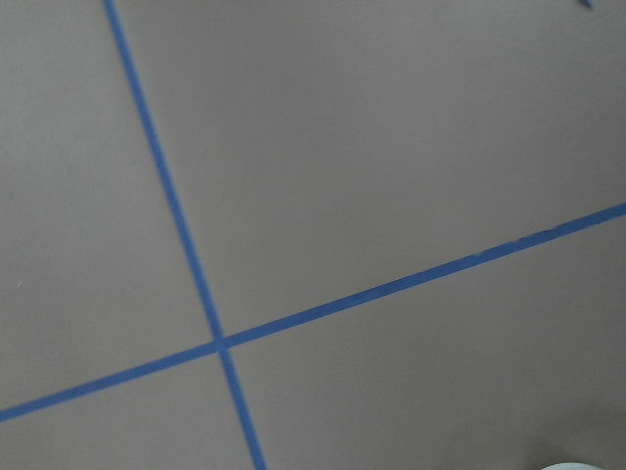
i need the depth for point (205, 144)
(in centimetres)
38.4 centimetres
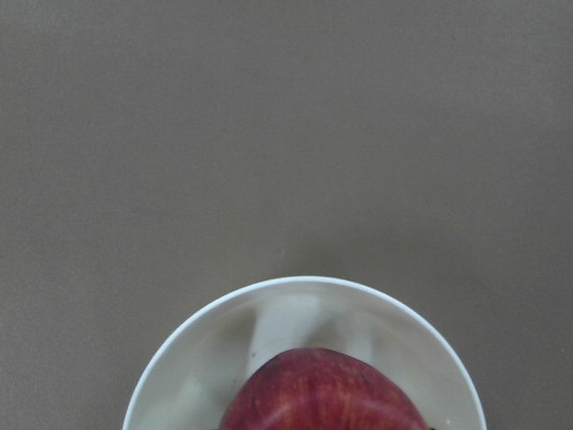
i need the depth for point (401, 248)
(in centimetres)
19.3 centimetres
